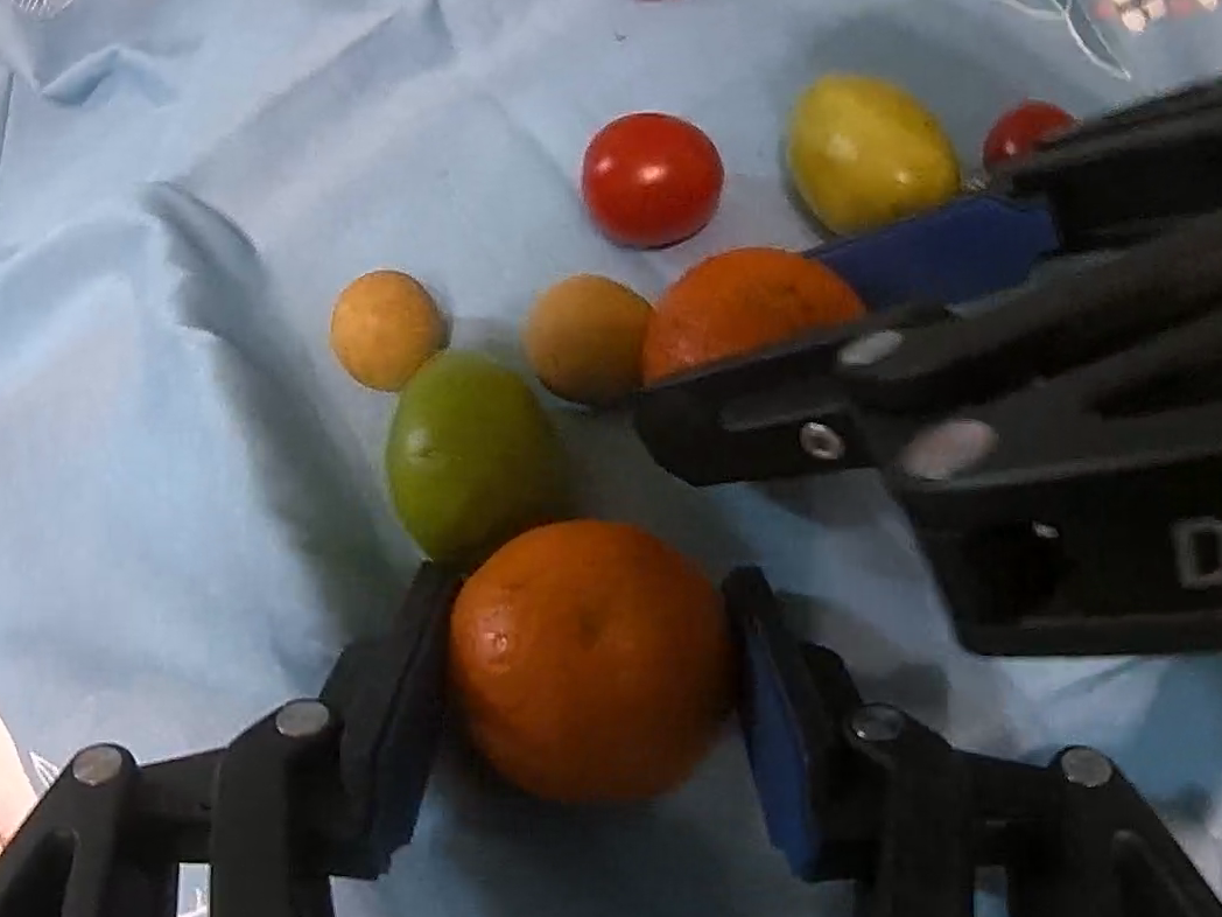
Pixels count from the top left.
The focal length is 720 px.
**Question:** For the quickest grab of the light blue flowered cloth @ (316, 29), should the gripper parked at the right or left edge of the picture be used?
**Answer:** Left.

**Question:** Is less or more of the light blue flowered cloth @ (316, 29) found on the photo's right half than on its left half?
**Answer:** Less.

